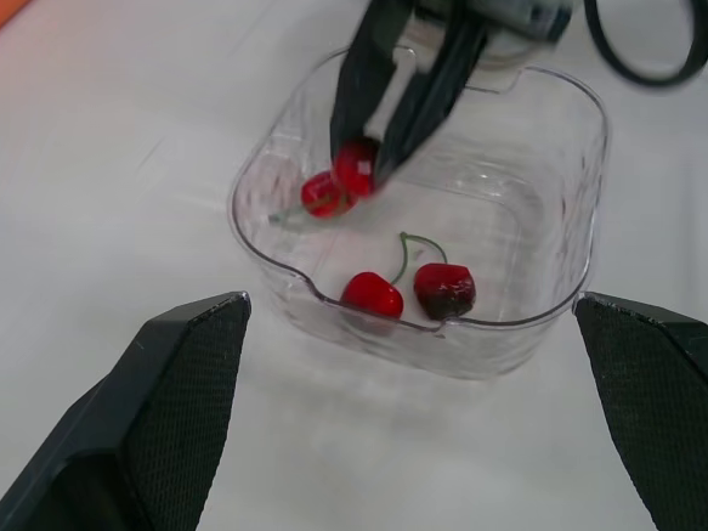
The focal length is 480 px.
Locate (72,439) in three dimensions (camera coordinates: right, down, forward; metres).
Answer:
(-0.034, 0.021, 0.057)

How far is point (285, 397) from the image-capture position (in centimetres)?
23.0

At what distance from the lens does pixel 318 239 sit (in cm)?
27.8

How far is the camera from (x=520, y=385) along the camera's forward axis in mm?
226

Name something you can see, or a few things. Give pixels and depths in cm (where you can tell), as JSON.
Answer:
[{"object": "clear bowl", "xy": [592, 116]}, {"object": "partner cherry", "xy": [323, 193], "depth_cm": 26.6}]

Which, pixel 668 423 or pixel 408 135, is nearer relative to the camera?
pixel 668 423

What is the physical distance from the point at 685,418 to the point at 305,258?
8.67 inches

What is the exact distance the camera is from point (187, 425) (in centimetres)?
7.0

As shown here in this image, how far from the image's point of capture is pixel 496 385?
0.745 feet

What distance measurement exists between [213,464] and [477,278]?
0.205 m

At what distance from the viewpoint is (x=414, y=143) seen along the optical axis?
7.36 inches

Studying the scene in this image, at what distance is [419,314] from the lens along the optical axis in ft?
0.821

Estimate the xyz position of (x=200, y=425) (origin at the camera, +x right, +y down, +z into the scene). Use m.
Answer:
(-0.024, 0.025, 0.075)

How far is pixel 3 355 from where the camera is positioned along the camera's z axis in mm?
250

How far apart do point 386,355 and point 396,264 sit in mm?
56

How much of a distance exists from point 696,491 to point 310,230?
234mm

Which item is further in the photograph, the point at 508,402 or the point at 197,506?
the point at 508,402

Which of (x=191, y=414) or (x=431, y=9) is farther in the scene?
(x=431, y=9)
